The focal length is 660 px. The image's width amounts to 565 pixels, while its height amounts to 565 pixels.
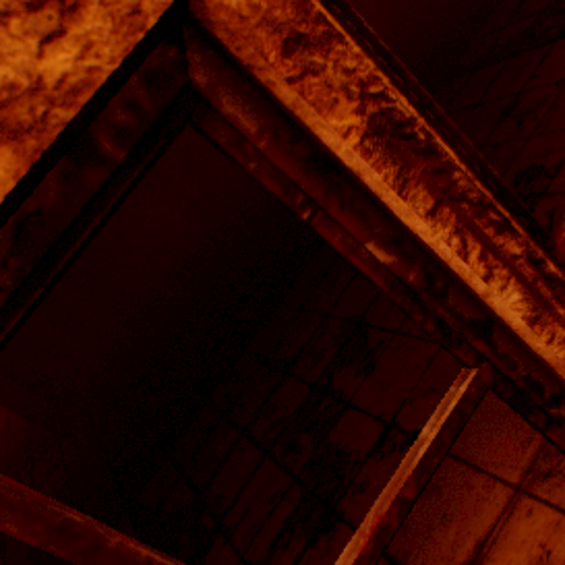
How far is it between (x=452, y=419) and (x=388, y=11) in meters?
9.09

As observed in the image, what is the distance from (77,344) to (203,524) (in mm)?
4130

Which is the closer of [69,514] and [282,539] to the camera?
[69,514]

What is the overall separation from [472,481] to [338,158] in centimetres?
219

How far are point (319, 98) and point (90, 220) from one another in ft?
1.19

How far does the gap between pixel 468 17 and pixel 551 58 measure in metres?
2.76

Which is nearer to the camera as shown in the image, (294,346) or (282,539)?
(282,539)

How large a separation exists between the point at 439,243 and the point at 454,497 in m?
2.08

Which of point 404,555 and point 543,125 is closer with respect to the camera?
point 404,555

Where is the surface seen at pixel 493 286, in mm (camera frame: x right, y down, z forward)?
(373, 8, 1117)

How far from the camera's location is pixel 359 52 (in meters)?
1.02

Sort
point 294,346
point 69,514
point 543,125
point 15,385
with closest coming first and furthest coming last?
1. point 69,514
2. point 543,125
3. point 294,346
4. point 15,385

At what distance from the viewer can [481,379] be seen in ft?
3.99

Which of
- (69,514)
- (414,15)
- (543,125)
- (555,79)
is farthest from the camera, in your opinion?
(414,15)

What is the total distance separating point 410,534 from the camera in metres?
2.88

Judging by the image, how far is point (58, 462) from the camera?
8.99 meters

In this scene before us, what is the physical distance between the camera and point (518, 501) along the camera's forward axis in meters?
2.49

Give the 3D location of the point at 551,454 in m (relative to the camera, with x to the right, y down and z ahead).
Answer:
(1.11, 0.71, 2.51)

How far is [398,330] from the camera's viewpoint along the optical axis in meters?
4.20

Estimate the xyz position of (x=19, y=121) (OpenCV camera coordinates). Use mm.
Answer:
(-294, -182, 877)

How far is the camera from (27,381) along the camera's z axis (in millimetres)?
10239

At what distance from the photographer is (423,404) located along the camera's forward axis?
3.46 meters

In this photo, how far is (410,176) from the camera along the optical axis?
1.05 m
